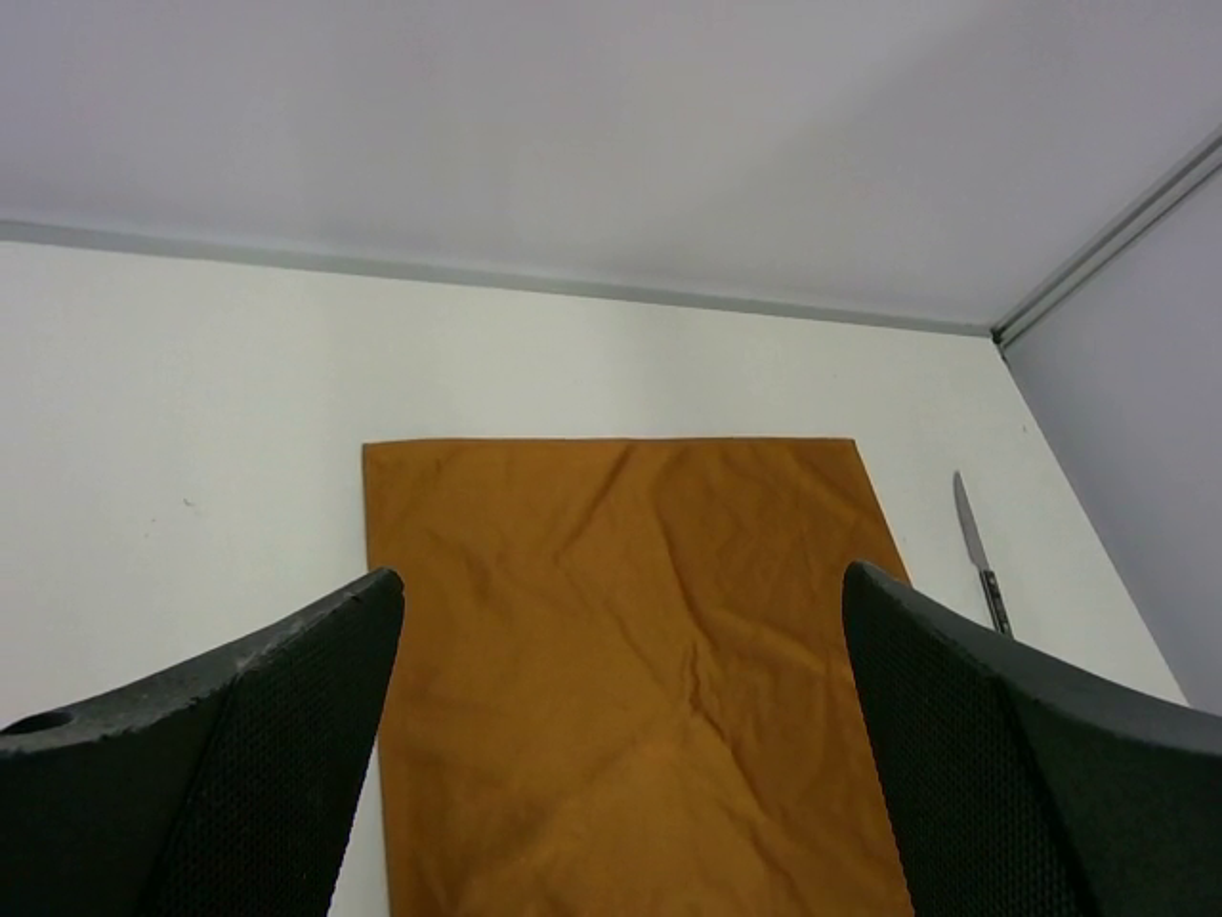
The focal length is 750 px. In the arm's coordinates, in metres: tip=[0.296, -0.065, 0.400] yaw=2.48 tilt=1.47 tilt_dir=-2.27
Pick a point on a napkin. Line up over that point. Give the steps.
Napkin: at (631, 650)
Going straight down, the gripper lands at: (404, 823)
Gap right in the image ≈ 0.151 m
Gap up in the image ≈ 0.127 m
Image right, in the arm's axes = (cos(yaw), sin(yaw)) = (cos(2.48), sin(2.48)) = (-0.789, 0.614)
Image up, in the arm's axes = (-sin(yaw), cos(yaw)) = (-0.614, -0.789)
Move = gap right · image right + gap up · image up = 0.151 · (-0.789, 0.614) + 0.127 · (-0.614, -0.789) = (-0.197, -0.007) m
Goal = tip + move = (0.296, -0.065) + (-0.197, -0.007) = (0.099, -0.072) m
Distance to move = √((-0.197)² + (-0.007)²) = 0.197 m
Lined up before the move (within 0.02 m)? 0.197 ≥ 0.02, so no
